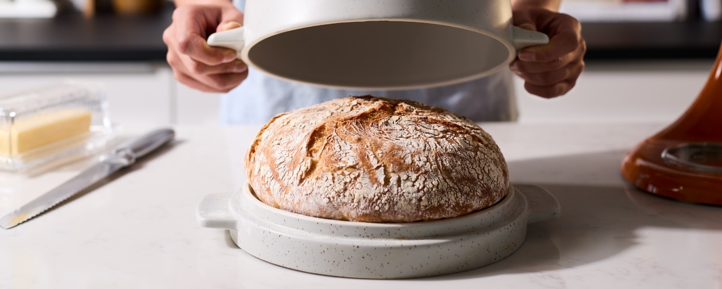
distance camera to the knife handle at [147, 142] = 117.4cm
the ceramic bread baker dish at [375, 191] depth value = 77.8cm
camera-nearest of the round bread loaf at [375, 163] and the point at [257, 113] = The round bread loaf at [375, 163]
distance camera to the speckled ceramic baking base at [379, 237] = 78.1cm
sensor-to-point at [311, 49] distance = 95.2cm
depth at the point at [327, 49] = 96.2cm
the point at [484, 211] distance to camera = 81.6cm
